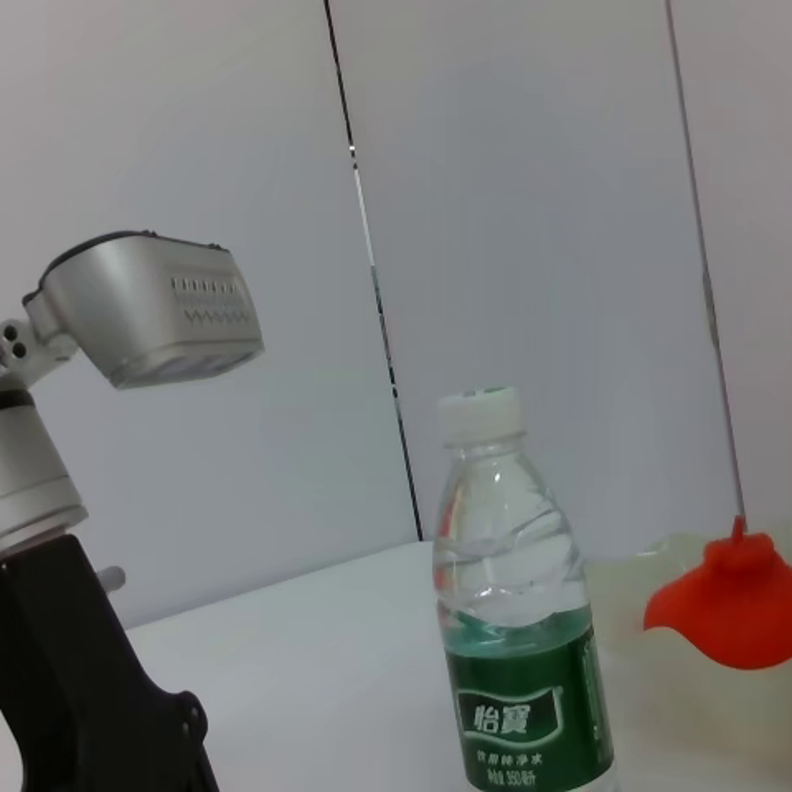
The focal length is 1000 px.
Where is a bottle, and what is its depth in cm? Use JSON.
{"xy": [518, 659], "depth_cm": 37.4}
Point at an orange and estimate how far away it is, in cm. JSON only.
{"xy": [741, 604], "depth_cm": 50.1}
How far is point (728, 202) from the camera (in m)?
0.631
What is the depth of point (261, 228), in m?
0.919
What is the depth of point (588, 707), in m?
0.382
